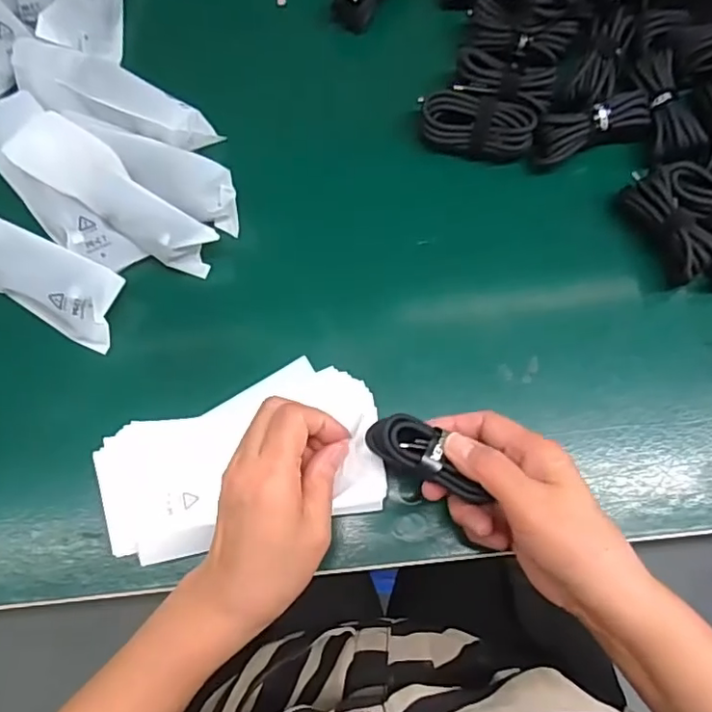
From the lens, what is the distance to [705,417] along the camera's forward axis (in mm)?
381

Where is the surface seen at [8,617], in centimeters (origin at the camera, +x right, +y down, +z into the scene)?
(-99.5, 74.9, 155.2)

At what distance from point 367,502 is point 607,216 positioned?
10.58 inches

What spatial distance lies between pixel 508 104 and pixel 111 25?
0.313m

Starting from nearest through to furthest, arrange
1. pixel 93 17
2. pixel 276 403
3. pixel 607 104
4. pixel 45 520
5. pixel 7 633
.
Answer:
pixel 276 403, pixel 45 520, pixel 607 104, pixel 93 17, pixel 7 633

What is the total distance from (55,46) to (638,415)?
1.595 feet

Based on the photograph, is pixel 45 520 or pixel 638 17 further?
pixel 638 17

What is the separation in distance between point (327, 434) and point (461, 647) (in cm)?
17.9

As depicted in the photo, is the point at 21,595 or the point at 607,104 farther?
the point at 607,104

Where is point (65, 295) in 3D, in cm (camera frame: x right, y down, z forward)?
(-19.5, -3.9, 38.7)

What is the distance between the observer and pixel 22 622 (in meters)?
1.570

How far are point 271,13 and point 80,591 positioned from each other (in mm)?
455

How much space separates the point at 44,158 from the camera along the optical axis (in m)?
0.402

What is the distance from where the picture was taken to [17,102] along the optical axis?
44.6 cm

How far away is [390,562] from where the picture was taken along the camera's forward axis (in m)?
0.360

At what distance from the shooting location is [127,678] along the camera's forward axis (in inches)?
11.49

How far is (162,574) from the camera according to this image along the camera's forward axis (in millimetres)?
363

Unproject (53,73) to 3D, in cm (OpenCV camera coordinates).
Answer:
(-22.1, -20.3, 43.9)

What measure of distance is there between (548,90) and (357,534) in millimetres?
331

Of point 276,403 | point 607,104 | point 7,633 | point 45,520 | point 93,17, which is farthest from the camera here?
point 7,633

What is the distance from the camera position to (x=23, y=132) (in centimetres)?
40.9

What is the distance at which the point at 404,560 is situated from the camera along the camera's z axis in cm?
35.9
